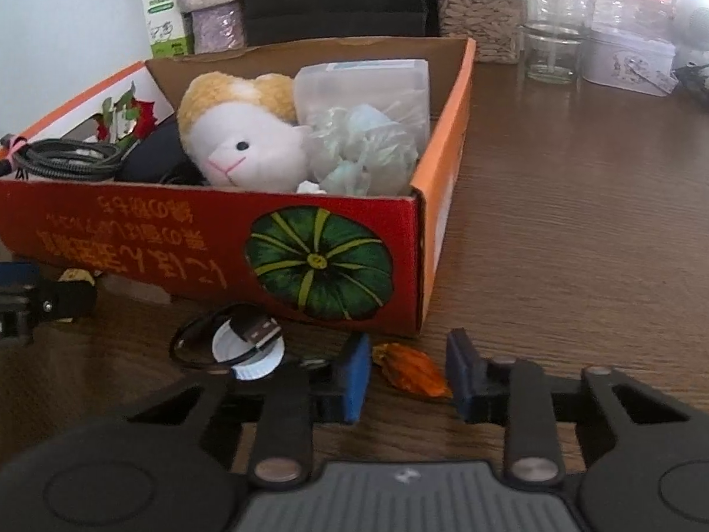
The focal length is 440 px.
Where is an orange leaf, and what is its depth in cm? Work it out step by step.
Location: (408, 369)
Opposite edges: (405, 391), (419, 350)
Size in the image = sqrt((419 - 405)**2 + (391 - 350)**2) = 43 px
True size ~ 1.7 cm
Depth = focal length * true size / size in the image = 440 * 1.7 / 43 = 17.4 cm
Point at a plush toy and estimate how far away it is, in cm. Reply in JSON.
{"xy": [238, 132], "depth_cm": 22.3}
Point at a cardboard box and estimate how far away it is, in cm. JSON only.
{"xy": [209, 244], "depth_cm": 16.6}
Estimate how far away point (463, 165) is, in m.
0.298
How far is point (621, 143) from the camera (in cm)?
32.7
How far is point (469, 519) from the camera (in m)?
0.046
